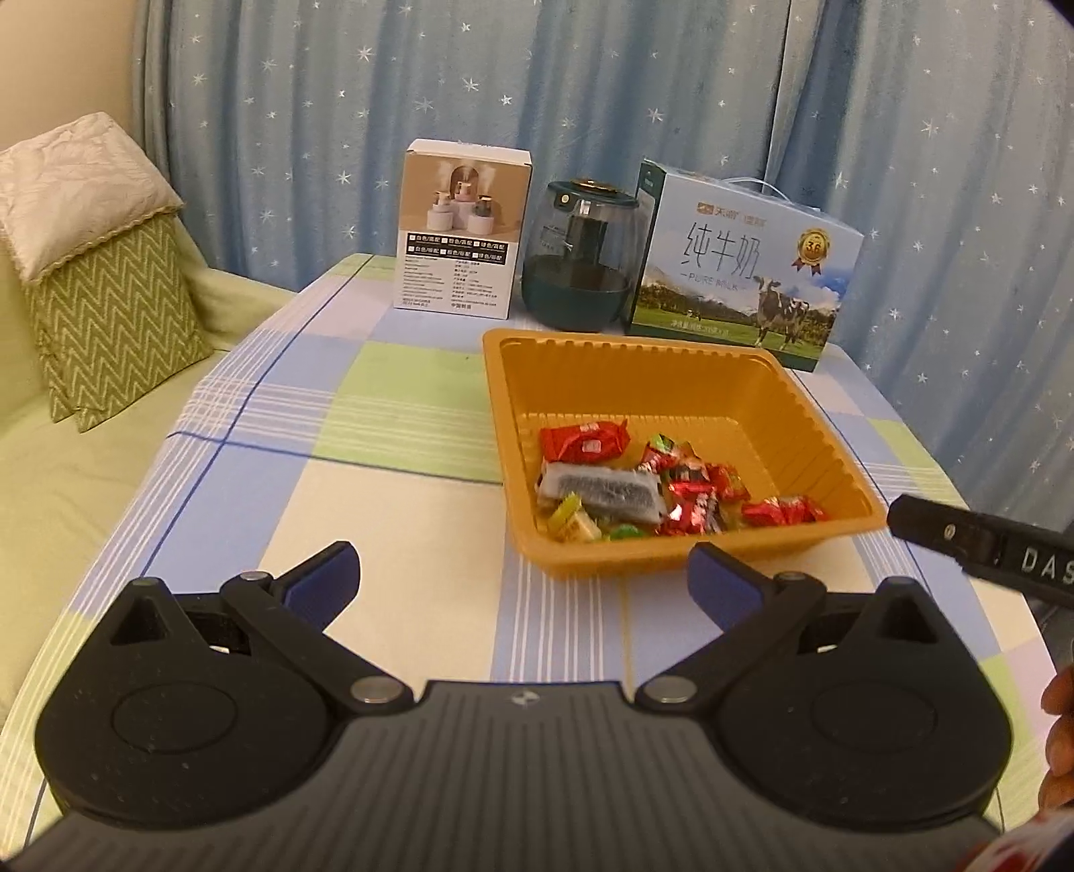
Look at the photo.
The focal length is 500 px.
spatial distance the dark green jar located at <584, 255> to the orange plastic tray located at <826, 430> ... 301 mm.
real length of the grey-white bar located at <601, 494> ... 87 mm.
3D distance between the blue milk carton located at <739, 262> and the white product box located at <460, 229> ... 313 mm.
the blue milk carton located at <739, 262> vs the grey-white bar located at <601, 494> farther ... The blue milk carton.
